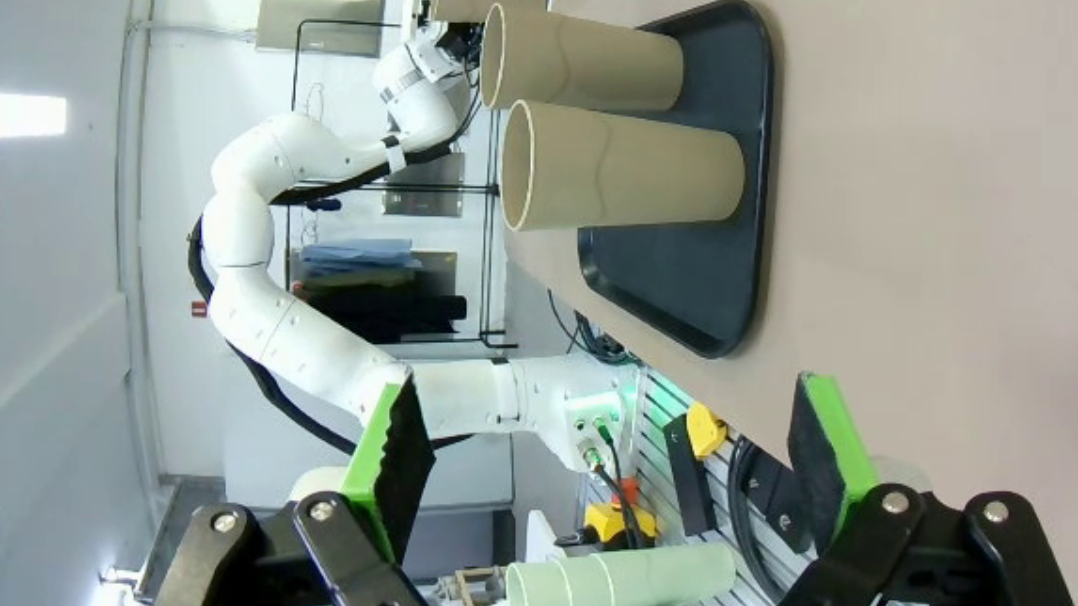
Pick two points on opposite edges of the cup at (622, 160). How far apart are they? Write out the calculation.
True span ≈ 7.1 cm
Edges: (622, 117), (622, 224)
Apparent span = 224 - 117 = 107 px
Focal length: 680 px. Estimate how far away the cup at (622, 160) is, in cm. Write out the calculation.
Distance = focal length · true span / apparent span = 680 · 7.1 / 107 = 45.1 cm
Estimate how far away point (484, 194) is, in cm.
418.8
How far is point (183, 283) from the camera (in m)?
3.76
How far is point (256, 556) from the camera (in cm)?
8.9
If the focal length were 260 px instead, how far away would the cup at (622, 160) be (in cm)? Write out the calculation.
Distance = focal length · true span / apparent span = 260 · 7.1 / 107 = 17.3 cm
